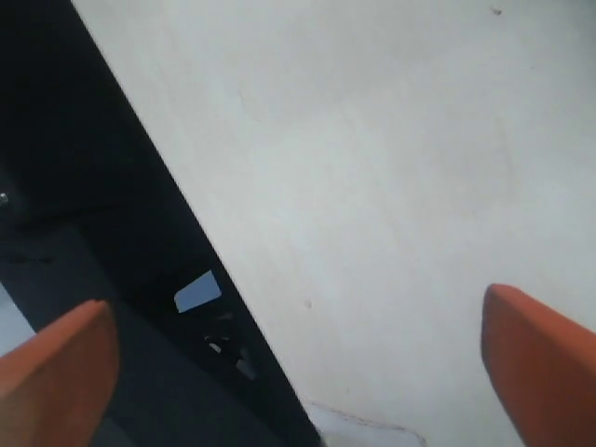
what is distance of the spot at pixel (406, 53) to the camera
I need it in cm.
19.2 centimetres.
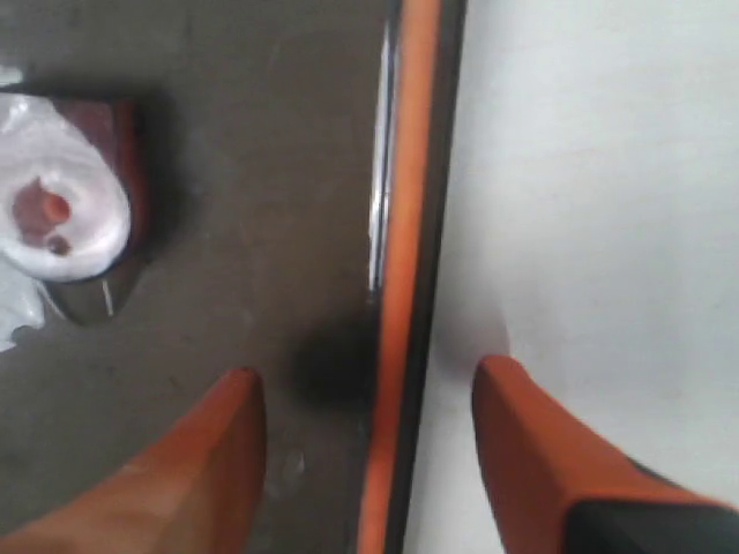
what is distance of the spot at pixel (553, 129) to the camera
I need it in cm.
11.6 centimetres.
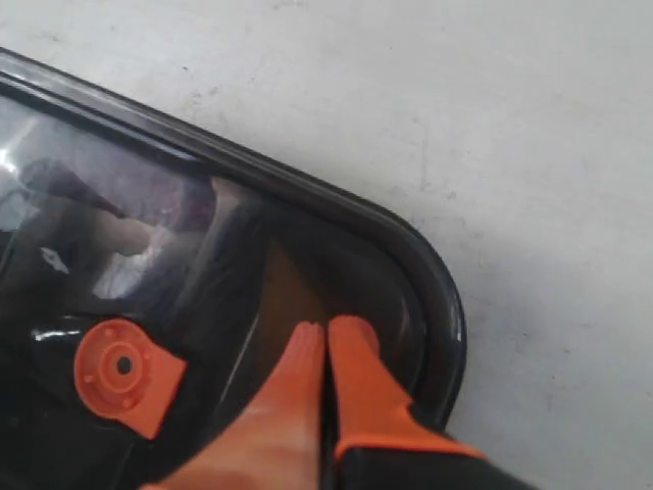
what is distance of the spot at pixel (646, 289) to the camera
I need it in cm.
19.2 centimetres.
